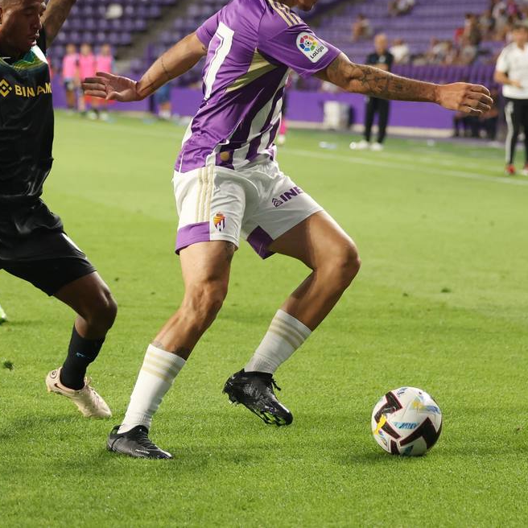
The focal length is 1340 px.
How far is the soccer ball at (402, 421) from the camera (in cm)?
571.1
